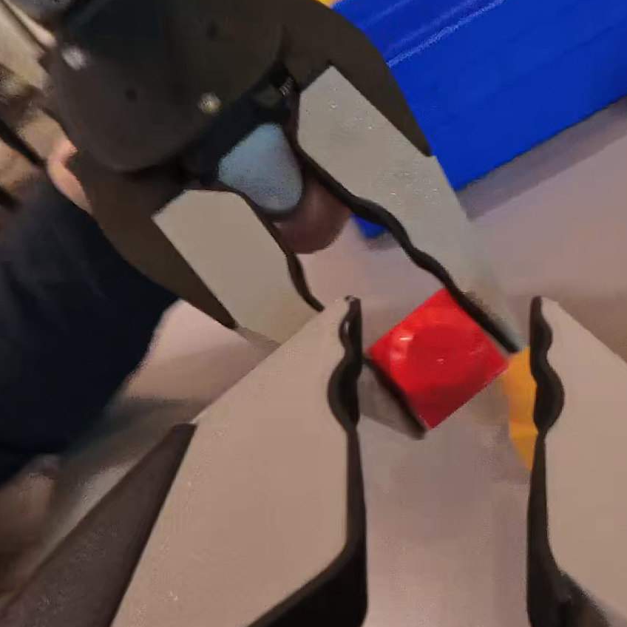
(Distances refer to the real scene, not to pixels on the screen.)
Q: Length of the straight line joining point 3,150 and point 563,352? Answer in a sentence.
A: Point 3,150 and point 563,352 are 230.0 in apart.
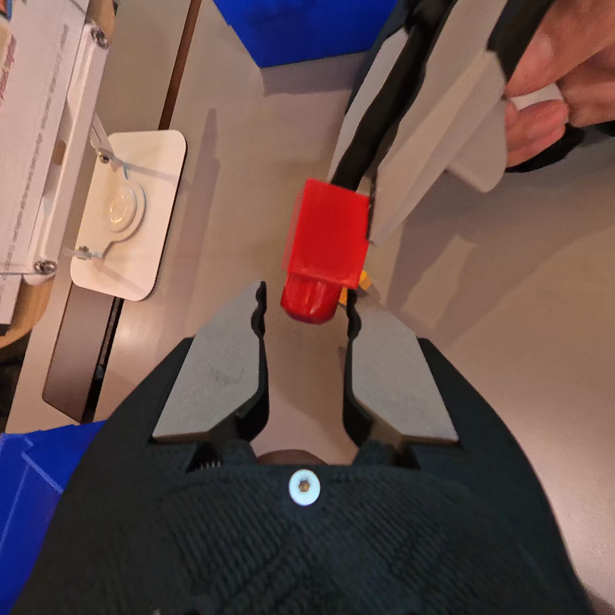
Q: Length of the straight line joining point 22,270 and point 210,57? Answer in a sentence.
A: Point 22,270 and point 210,57 are 13.1 in apart.
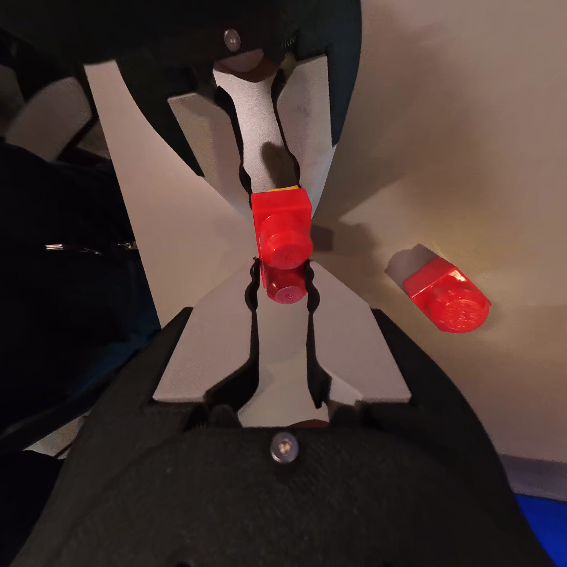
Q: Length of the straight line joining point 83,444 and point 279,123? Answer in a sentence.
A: Point 83,444 and point 279,123 are 5.5 in apart.
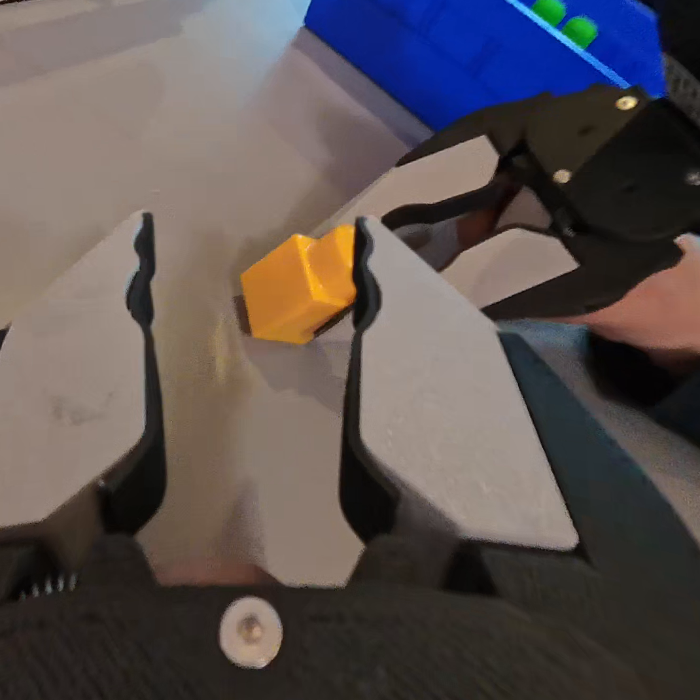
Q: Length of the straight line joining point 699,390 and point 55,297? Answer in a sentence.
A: Point 699,390 and point 55,297 are 12.5 in apart.
